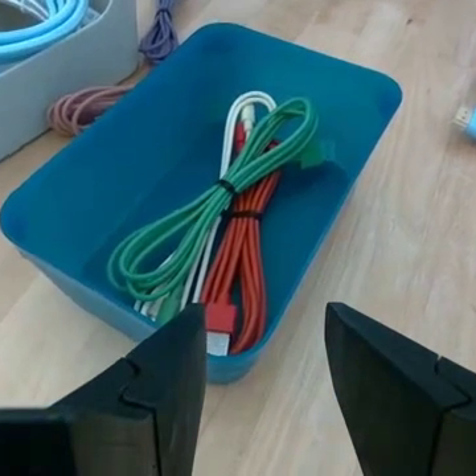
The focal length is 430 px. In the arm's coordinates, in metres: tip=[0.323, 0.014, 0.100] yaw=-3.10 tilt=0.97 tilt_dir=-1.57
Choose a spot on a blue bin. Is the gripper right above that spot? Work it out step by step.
Blue bin: pixel (353, 99)
Spot straight below the gripper: (235, 420)
Gap right in the picture ≈ 0.069 m
Gap up in the picture ≈ 0.168 m
Picture right, in the arm's axes = (cos(yaw), sin(yaw)) = (cos(-3.10), sin(-3.10)) = (-0.999, -0.042)
Picture up, in the arm's axes = (-sin(yaw), cos(yaw)) = (0.042, -0.999)
Move = gap right × picture right + gap up × picture up = 0.069 × (-0.999, -0.042) + 0.168 × (0.042, -0.999) = (-0.062, -0.171) m
Goal = tip + move = (0.323, 0.014) + (-0.062, -0.171) = (0.261, -0.157) m
Length of the move = √((-0.062)² + (-0.171)²) = 0.182 m
Lined up (within 0.02 m)? 0.182 ≥ 0.02, so no
